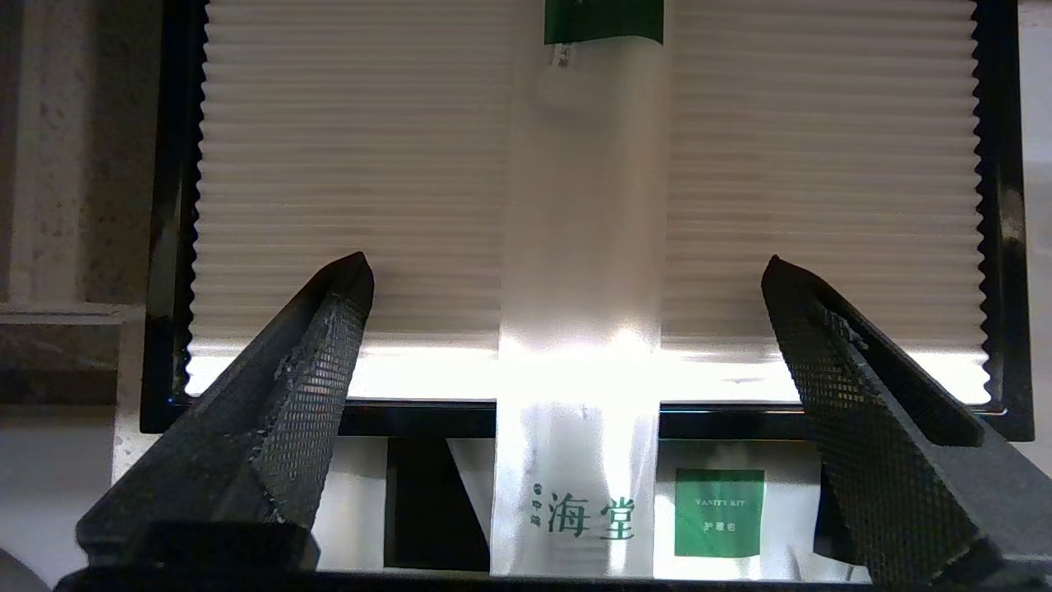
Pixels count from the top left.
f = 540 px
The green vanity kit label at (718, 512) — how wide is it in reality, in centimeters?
2.8 cm
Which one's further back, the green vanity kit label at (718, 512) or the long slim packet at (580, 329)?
the green vanity kit label
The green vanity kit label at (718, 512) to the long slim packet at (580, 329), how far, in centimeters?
9.6 cm
